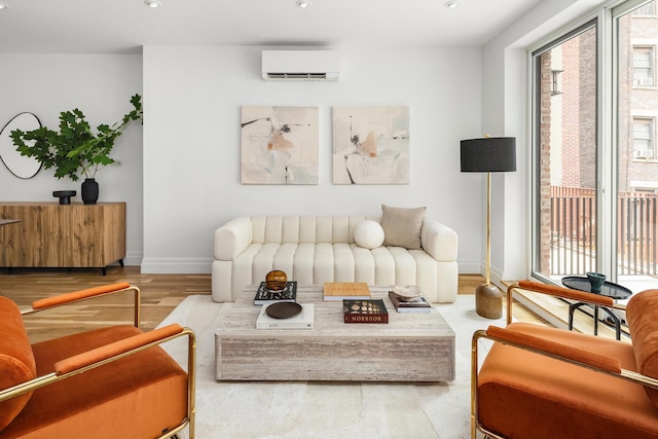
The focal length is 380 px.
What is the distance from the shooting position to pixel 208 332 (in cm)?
279

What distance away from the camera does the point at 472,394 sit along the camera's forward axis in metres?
1.38

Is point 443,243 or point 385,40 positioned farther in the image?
point 385,40

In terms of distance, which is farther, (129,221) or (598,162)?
(129,221)

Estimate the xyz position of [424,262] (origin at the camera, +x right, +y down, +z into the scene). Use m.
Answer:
(0.84, 0.38, 3.40)

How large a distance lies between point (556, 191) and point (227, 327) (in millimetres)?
3207

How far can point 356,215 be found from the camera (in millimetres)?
4551

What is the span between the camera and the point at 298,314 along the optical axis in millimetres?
2141

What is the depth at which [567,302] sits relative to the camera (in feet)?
10.5

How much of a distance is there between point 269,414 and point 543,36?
155 inches

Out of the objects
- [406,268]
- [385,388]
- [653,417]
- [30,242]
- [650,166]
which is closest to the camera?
[653,417]

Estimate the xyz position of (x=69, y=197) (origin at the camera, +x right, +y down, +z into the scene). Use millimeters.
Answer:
(-3051, -254, 4516)

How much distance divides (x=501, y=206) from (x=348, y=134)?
186 centimetres

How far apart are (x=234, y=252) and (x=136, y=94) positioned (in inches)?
110

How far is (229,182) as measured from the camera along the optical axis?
4562mm

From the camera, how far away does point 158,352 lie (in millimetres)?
1519

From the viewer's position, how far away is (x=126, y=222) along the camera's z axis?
4.89m

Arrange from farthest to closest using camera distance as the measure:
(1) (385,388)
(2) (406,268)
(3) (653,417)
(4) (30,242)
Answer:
1. (4) (30,242)
2. (2) (406,268)
3. (1) (385,388)
4. (3) (653,417)

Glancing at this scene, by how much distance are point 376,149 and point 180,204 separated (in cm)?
242

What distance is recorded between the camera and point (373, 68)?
4.53 m

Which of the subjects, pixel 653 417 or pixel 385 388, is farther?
pixel 385 388

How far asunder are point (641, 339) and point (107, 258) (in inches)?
189

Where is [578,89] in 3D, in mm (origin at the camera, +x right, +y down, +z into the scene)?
(2128, -1106, 3279)
